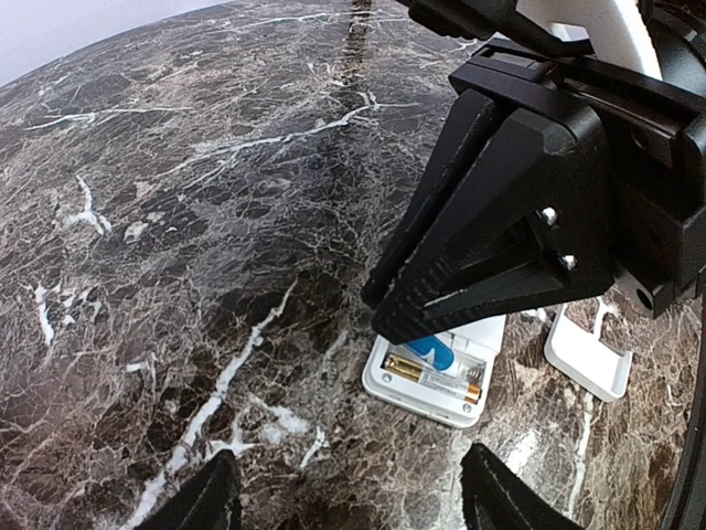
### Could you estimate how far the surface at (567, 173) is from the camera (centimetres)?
7 centimetres

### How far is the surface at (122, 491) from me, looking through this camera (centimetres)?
11 centimetres

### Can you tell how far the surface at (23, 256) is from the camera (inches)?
7 inches

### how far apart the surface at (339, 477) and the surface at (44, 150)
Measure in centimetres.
31 centimetres

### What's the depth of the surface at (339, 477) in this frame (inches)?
5 inches

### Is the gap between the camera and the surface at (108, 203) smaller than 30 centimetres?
Yes

